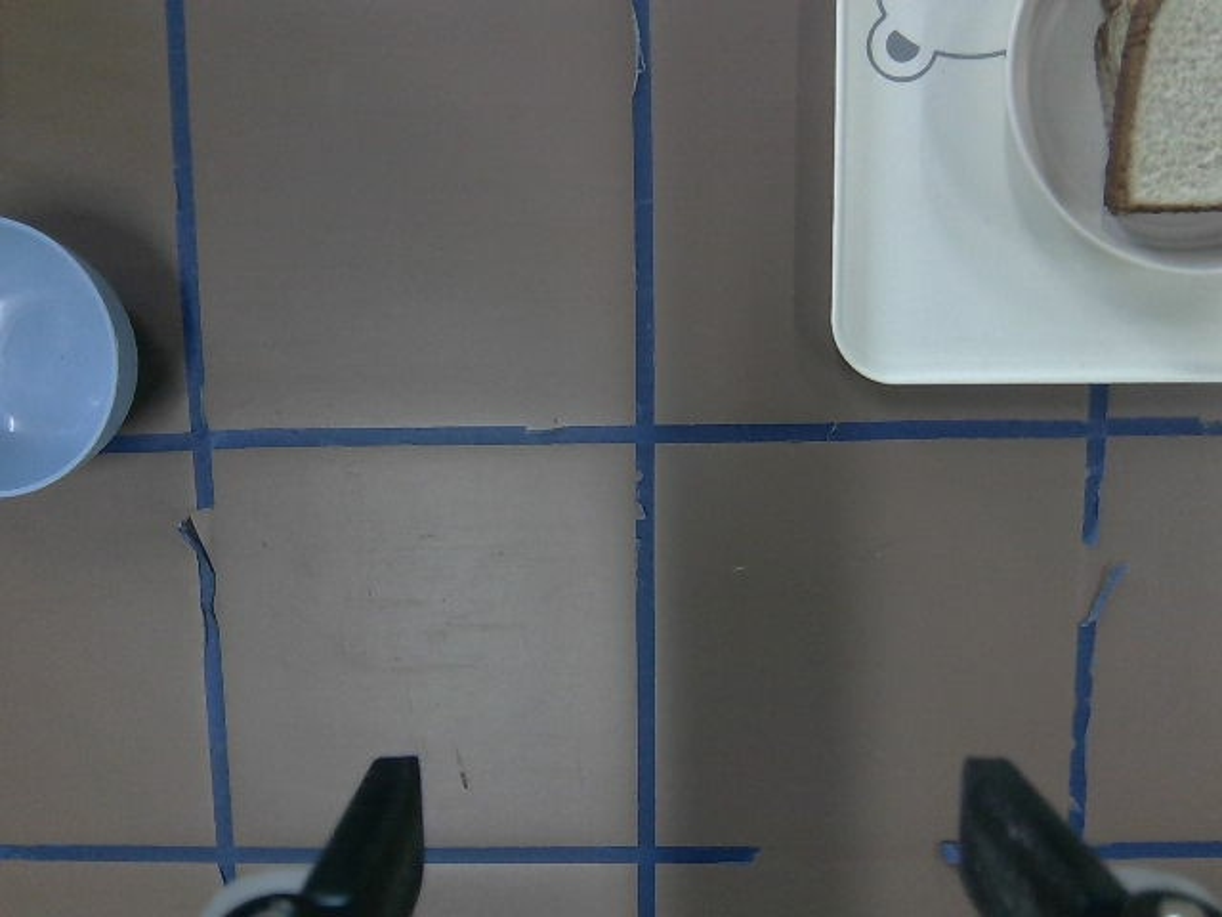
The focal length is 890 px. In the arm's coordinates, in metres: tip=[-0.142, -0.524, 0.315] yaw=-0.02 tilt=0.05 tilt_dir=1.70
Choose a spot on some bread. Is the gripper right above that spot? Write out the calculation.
Bread: at (1156, 46)
Where the gripper would land: (649, 530)
Error right in the picture ≈ 0.241 m
Error up in the picture ≈ 0.231 m
Picture right, in the arm's axes = (cos(yaw), sin(yaw)) = (cos(-0.02), sin(-0.02)) = (1.000, -0.020)
Picture up, in the arm's axes = (-sin(yaw), cos(yaw)) = (0.020, 1.000)
Move = error right · picture right + error up · picture up = 0.241 · (1.000, -0.020) + 0.231 · (0.020, 1.000) = (0.246, 0.226) m
New position = tip + move = (-0.142, -0.524) + (0.246, 0.226) = (0.104, -0.298) m
Distance to move = √(0.246² + 0.226²) = 0.334 m
Lined up (within 0.02 m)? 0.334 ≥ 0.02, so no
